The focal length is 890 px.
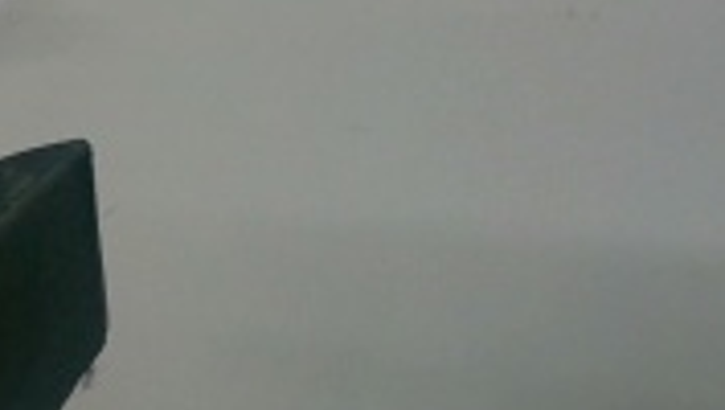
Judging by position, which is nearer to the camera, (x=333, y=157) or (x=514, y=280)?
(x=514, y=280)

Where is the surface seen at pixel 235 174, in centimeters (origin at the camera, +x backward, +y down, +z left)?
(-20.9, -0.7, 2.9)

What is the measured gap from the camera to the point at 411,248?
0.187 meters

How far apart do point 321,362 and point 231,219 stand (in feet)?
0.139

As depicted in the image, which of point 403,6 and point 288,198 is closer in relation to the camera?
point 288,198

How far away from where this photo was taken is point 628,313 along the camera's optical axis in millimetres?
169

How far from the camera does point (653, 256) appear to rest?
0.175 m

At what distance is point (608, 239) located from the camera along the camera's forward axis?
7.04 inches

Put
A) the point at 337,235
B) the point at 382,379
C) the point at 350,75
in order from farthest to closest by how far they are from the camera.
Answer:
the point at 350,75 → the point at 337,235 → the point at 382,379

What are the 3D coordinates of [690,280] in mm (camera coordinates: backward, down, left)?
(-170, 14, -63)

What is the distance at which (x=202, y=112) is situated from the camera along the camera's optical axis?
22.2cm

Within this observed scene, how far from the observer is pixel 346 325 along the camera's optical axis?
0.181 m

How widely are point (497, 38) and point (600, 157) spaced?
0.143 feet

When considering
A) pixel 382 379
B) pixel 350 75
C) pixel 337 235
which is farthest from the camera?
pixel 350 75

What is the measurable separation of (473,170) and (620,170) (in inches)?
1.24

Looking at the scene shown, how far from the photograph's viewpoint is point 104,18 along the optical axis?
0.251 metres

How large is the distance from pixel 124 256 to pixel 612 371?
4.23 inches

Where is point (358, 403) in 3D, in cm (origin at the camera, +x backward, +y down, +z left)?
(-17.1, 3.7, 0.1)

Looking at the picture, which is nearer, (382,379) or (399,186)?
(382,379)

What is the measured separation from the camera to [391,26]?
0.225 metres

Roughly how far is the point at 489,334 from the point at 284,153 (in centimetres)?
6.7

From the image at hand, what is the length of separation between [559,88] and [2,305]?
150 mm

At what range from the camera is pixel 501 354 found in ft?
0.559
